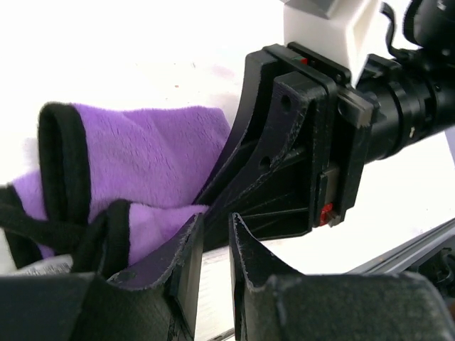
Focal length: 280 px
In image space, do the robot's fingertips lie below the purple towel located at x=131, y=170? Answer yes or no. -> Yes.
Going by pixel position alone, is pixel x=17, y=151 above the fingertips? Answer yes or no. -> Yes.
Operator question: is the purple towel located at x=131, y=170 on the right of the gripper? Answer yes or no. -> No.
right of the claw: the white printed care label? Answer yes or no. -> No.
